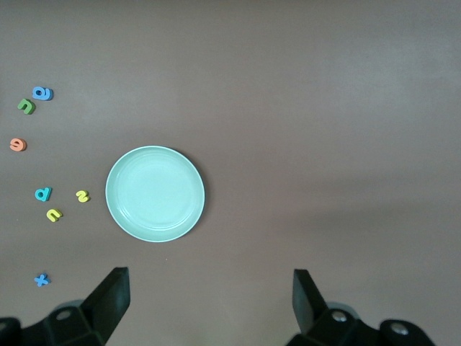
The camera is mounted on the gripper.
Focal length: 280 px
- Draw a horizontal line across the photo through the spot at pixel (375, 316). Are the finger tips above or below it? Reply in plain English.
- In the photo, the finger tips are above the spot at pixel (375, 316).
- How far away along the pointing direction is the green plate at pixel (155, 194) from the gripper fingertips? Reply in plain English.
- In the gripper's forward direction, the gap from the tips to the green plate measures 16 inches.
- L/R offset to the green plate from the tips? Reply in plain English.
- Laterally, the green plate lies away from the gripper tips by 6 inches to the left.
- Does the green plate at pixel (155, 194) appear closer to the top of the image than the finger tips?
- Yes.
